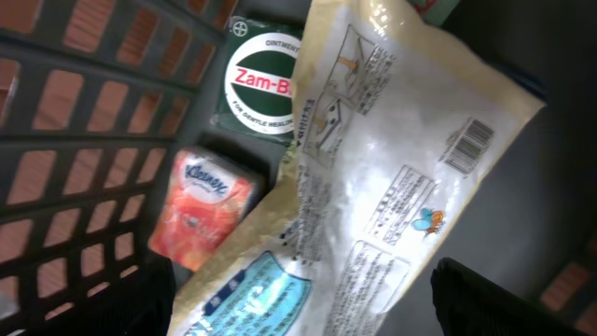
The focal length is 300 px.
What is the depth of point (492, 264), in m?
0.18
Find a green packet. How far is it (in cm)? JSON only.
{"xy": [254, 112], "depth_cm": 17.4}
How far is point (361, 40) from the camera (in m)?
0.13
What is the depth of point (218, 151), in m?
0.21
